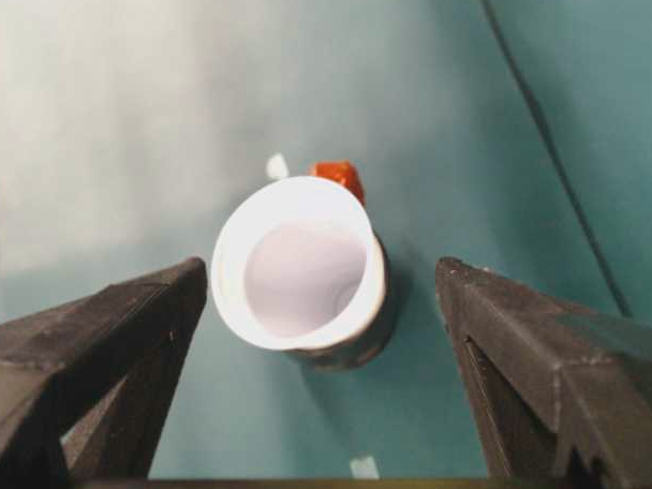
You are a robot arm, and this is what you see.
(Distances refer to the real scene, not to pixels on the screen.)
the spot at 550,261 / the spot at 0,225 distance: 0.340 meters
nearest to cam (the spot at 550,261|the spot at 71,344): the spot at 71,344
the spot at 528,224 depth estimate: 0.366 meters
the spot at 452,460/the spot at 38,309 closer to camera: the spot at 452,460
the spot at 182,152 z distance from camera: 0.428 meters
